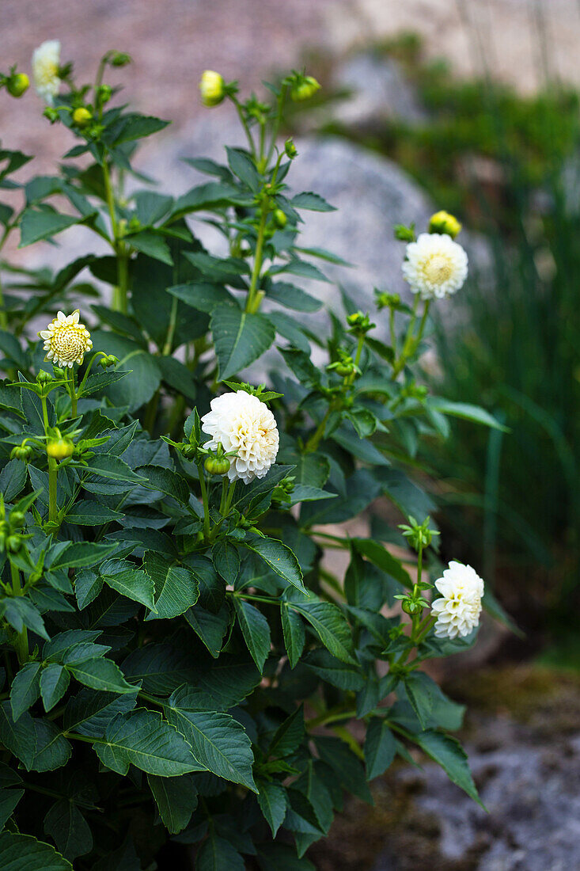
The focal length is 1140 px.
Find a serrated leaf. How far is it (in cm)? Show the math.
Position in the image: (145, 746)
Edges: (96, 741), (202, 766)
Size in pixels = sqrt((202 - 96)^2 + (766 - 741)^2) = 109 px
Physical size: about 6.5 cm
Depth = focal length * physical size / size in pixels = 1140 * 6.5 / 109 = 68.0 cm
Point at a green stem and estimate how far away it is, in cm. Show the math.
Position in the image: (117, 246)
Edges: (104, 159), (123, 313)
Size in pixels = sqrt((123 - 104)^2 + (313 - 159)^2) = 155 px
Physical size: about 12.6 cm
Depth = focal length * physical size / size in pixels = 1140 * 12.6 / 155 = 92.7 cm
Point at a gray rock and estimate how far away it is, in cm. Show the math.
Position in the image: (374, 92)
Edges: (334, 74), (426, 113)
Size in pixels = sqrt((426 - 334)^2 + (113 - 74)^2) = 100 px
Physical size: about 23.8 cm
Depth = focal length * physical size / size in pixels = 1140 * 23.8 / 100 = 271.3 cm
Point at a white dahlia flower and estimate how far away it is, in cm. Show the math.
Position in the image: (243, 434)
Edges: (225, 393), (262, 477)
Size in pixels = sqrt((262 - 225)^2 + (477 - 393)^2) = 92 px
Physical size: about 5.7 cm
Depth = focal length * physical size / size in pixels = 1140 * 5.7 / 92 = 70.6 cm
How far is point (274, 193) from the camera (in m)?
0.837
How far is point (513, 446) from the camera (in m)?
1.385
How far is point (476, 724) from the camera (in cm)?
121.6
